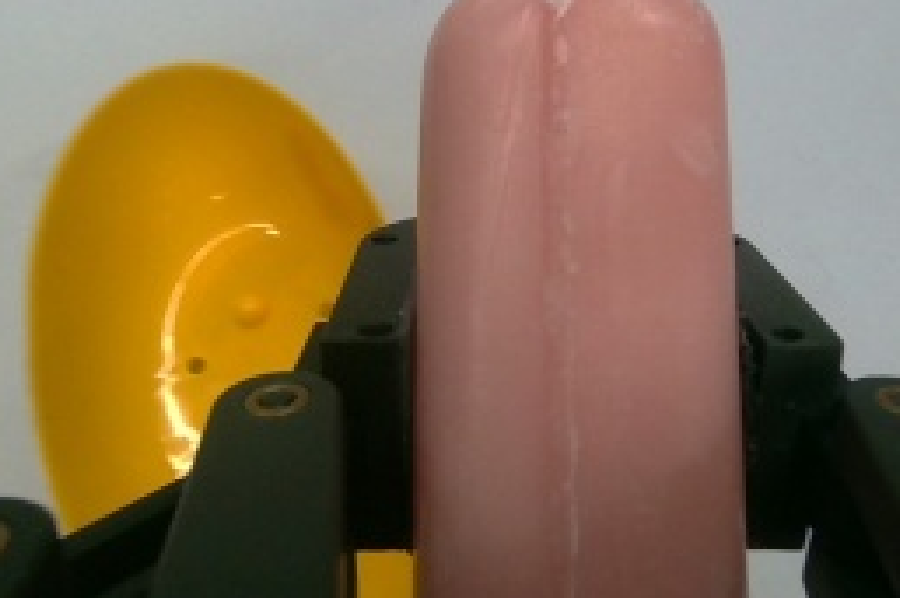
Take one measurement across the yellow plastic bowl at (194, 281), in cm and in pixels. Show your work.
Real span ~ 7.9 cm
Opposite edges: (33, 393), (314, 120)
Apparent span = sqrt((314 - 33)**2 + (393 - 120)**2) = 392 px
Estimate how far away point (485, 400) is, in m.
0.075
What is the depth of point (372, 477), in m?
0.083
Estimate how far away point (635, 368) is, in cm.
7.4
